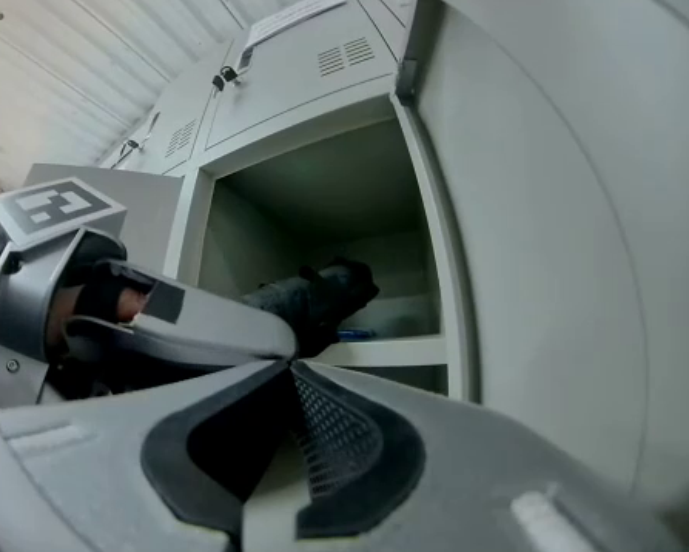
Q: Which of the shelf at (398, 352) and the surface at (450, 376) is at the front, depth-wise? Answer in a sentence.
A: Of the shelf at (398, 352) and the surface at (450, 376), the lower depth value goes to the surface at (450, 376).
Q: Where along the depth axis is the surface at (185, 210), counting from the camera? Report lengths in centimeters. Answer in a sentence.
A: Relative to the camera, the surface at (185, 210) sits at a depth of 22.6cm.
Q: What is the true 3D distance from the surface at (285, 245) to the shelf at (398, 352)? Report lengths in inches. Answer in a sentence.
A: The surface at (285, 245) and the shelf at (398, 352) sit about 15.1in from each other.
